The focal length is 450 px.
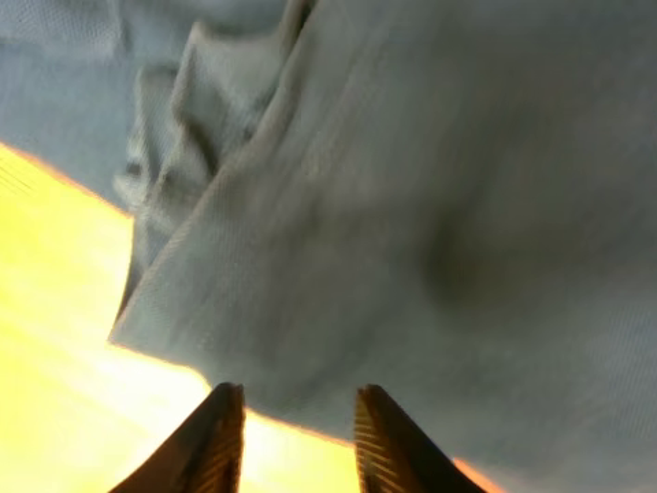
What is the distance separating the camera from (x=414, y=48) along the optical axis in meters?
0.142

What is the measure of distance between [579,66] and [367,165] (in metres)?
0.069

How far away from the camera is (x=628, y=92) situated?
136 mm

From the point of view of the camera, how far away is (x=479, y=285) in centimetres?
16.7

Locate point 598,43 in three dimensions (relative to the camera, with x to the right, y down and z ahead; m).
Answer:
(0.078, -0.059, 0.133)

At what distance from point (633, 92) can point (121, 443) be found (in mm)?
286

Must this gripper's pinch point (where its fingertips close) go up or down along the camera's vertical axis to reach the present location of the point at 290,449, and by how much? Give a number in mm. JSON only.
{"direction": "down", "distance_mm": 67}

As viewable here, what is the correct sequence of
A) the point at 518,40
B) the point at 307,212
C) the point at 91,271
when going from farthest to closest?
1. the point at 91,271
2. the point at 307,212
3. the point at 518,40

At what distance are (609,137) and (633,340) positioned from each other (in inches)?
2.87

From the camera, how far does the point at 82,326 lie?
8.65 inches

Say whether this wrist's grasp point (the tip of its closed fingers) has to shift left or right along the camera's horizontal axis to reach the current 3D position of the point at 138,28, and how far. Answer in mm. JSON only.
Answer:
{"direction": "left", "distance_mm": 61}

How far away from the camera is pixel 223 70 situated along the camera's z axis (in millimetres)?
152

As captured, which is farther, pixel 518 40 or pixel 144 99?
pixel 144 99

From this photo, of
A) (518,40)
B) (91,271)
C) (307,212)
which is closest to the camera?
(518,40)

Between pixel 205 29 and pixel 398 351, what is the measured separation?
140 mm

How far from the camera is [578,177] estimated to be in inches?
5.84

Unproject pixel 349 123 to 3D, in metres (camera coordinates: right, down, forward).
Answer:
(0.007, -0.041, 0.150)

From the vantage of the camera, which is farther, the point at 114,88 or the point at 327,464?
the point at 327,464

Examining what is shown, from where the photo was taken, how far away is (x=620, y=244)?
0.502 ft

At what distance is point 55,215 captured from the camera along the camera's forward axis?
0.646 feet

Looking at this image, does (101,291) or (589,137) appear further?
(101,291)

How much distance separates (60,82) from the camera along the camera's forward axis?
0.565ft

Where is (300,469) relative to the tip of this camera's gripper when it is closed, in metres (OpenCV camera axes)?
(-0.008, 0.079, 0.130)

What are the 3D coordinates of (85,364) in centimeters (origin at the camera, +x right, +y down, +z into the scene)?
(-13.1, 6.4, 23.0)

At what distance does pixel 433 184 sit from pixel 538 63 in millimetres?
47

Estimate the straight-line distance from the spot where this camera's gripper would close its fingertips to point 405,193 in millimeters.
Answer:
88

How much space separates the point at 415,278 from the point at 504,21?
88 millimetres
